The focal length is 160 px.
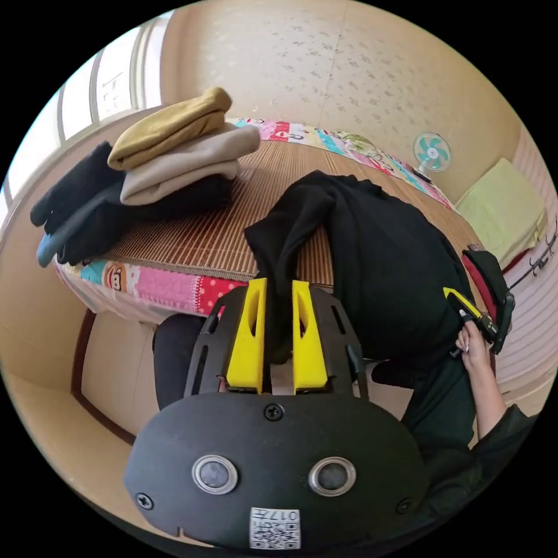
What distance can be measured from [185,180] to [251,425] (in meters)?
0.311

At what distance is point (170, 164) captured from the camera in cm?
17.5

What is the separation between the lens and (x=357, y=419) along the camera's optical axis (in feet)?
0.138

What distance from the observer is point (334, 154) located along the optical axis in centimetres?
67.3

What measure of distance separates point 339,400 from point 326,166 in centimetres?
73.9

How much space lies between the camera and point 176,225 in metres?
0.273

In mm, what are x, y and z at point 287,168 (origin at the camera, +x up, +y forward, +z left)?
(390, 473, -21)

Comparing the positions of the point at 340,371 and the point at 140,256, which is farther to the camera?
the point at 140,256

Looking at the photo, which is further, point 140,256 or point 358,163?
point 358,163

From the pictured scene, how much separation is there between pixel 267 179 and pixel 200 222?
251mm

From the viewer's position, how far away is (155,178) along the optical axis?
17.5cm

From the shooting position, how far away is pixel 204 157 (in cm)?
19.8

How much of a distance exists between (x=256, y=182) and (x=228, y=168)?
0.171 m

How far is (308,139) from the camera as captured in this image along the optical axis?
77.6 cm

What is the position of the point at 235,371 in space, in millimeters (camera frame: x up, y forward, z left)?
(-38, 63, 20)

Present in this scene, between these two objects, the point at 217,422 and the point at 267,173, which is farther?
the point at 267,173

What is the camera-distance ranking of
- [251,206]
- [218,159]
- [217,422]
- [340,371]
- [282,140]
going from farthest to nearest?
[282,140], [251,206], [218,159], [340,371], [217,422]

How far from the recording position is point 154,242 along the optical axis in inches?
9.75

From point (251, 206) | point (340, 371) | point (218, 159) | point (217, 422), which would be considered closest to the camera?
point (217, 422)

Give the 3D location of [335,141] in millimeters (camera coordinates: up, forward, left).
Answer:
(1061, 900, -400)

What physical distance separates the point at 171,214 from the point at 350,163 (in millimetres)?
832

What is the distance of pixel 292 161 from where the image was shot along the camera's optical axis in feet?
1.693

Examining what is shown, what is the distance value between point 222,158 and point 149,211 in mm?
165
